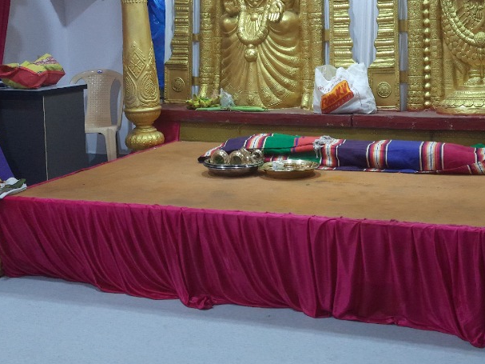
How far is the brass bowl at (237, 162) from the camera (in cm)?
443.0
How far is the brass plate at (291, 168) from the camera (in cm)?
434.4
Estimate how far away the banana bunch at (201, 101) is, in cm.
604.3
